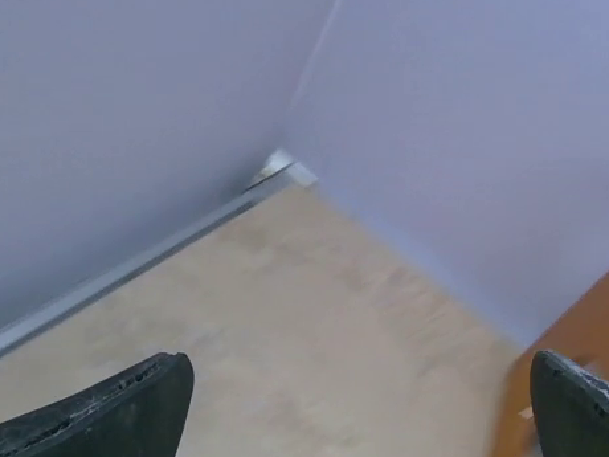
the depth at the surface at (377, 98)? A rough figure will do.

564 millimeters

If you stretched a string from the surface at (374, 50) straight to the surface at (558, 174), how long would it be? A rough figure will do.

207 millimeters

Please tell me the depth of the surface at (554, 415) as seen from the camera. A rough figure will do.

120 millimeters

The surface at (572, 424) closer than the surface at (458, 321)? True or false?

true

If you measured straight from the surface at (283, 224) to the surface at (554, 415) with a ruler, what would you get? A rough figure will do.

455 millimeters

